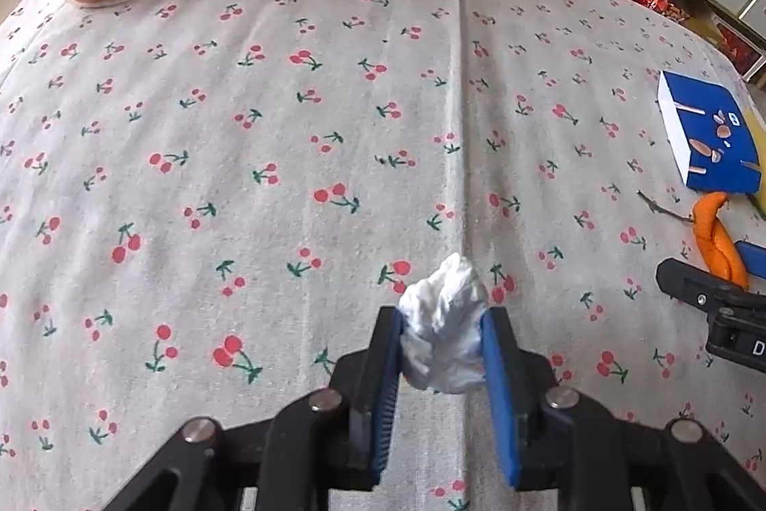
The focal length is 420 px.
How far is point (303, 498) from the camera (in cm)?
4.9
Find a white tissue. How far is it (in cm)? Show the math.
Pixel: (441, 308)
Edge pixels: (438, 390), (444, 260)
Apparent size = sqrt((444 - 438)^2 + (390 - 260)^2) = 130 px
True size: about 3.7 cm
Depth = focal length * true size / apparent size = 420 * 3.7 / 130 = 12.0 cm
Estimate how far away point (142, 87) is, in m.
0.16
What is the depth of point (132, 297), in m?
0.12
